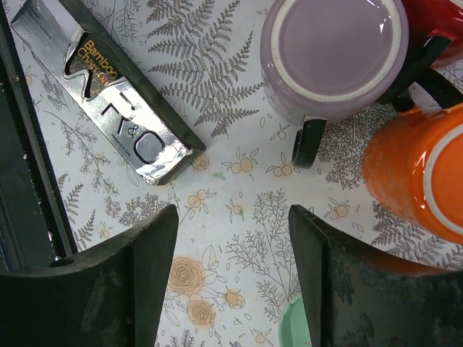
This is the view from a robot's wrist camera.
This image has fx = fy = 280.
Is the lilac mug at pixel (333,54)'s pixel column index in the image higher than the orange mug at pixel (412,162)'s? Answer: no
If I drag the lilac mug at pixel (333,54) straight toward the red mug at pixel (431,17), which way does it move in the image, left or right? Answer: right
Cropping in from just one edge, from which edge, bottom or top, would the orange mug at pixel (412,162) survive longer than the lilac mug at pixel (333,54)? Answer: top
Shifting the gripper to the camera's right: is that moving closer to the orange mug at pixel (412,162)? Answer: yes
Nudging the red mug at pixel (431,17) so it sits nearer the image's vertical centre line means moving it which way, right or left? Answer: left
